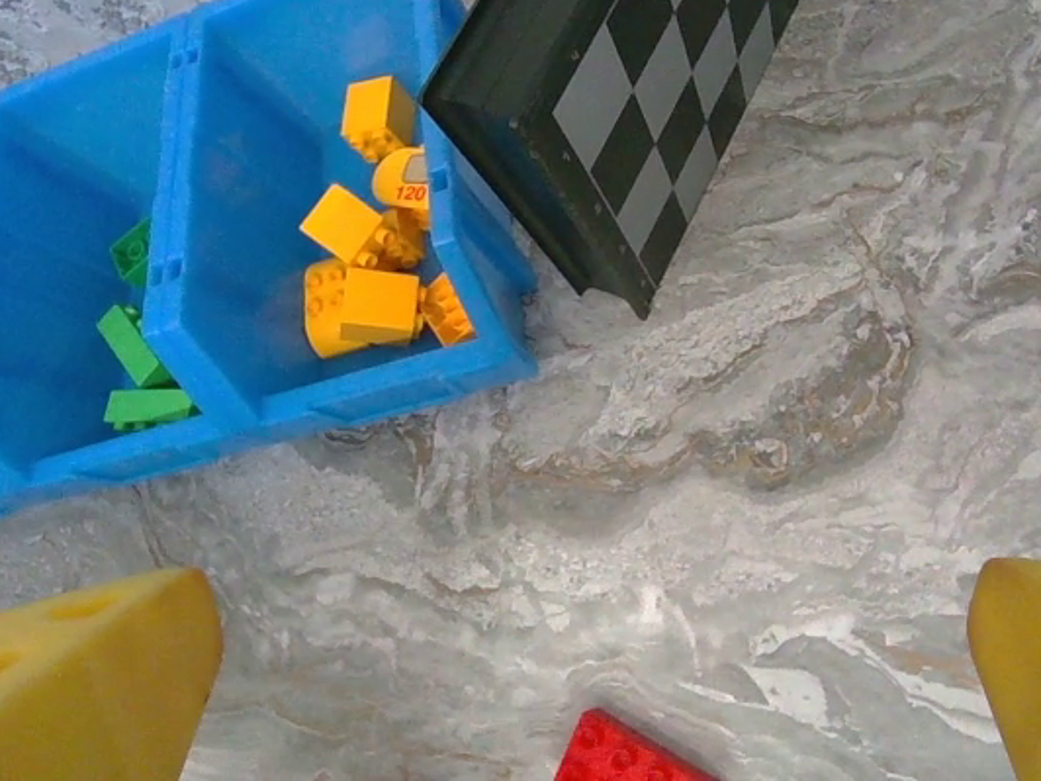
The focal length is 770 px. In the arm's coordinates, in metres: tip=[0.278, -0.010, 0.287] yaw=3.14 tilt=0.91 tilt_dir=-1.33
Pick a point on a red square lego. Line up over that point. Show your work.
Red square lego: pixel (605, 750)
Spot straight below the gripper: (785, 641)
Offset right in the picture ~ -0.078 m
Offset up in the picture ~ -0.041 m
Picture right, in the arm's axes = (cos(yaw), sin(yaw)) = (cos(3.14), sin(3.14)) = (-1.000, 0.002)
Picture up, in the arm's axes = (-sin(yaw), cos(yaw)) = (-0.002, -1.000)
Move = offset right * picture right + offset up * picture up = -0.078 * (-1.000, 0.002) + (-0.041) * (-0.002, -1.000) = (0.078, 0.041) m
Target = tip + move = (0.278, -0.010) + (0.078, 0.041) = (0.356, 0.031) m
Length of the move = sqrt(0.078**2 + 0.041**2) = 0.088 m
Lined up before the move (within 0.02 m)? 0.088 >= 0.02, so no
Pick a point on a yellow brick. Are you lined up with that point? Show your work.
Yellow brick: pixel (382, 300)
Spot straight below the gripper: (785, 641)
Offset right in the picture ~ -0.186 m
Offset up in the picture ~ 0.172 m
Picture right, in the arm's axes = (cos(yaw), sin(yaw)) = (cos(3.14), sin(3.14)) = (-1.000, 0.002)
Picture up, in the arm's axes = (-sin(yaw), cos(yaw)) = (-0.002, -1.000)
Move = offset right * picture right + offset up * picture up = -0.186 * (-1.000, 0.002) + 0.172 * (-0.002, -1.000) = (0.186, -0.172) m
Target = tip + move = (0.278, -0.010) + (0.186, -0.172) = (0.464, -0.182) m
Length of the move = sqrt(0.186**2 + (-0.172)**2) = 0.253 m
Lined up (within 0.02 m)? 0.253 >= 0.02, so no
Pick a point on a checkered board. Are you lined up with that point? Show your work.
Checkered board: pixel (599, 145)
Spot straight below the gripper: (785, 641)
Offset right in the picture ~ -0.039 m
Offset up in the picture ~ 0.179 m
Picture right, in the arm's axes = (cos(yaw), sin(yaw)) = (cos(3.14), sin(3.14)) = (-1.000, 0.002)
Picture up, in the arm's axes = (-sin(yaw), cos(yaw)) = (-0.002, -1.000)
Move = offset right * picture right + offset up * picture up = -0.039 * (-1.000, 0.002) + 0.179 * (-0.002, -1.000) = (0.039, -0.179) m
Target = tip + move = (0.278, -0.010) + (0.039, -0.179) = (0.317, -0.189) m
Length of the move = sqrt(0.039**2 + (-0.179)**2) = 0.183 m
Lined up (within 0.02 m)? 0.183 >= 0.02, so no
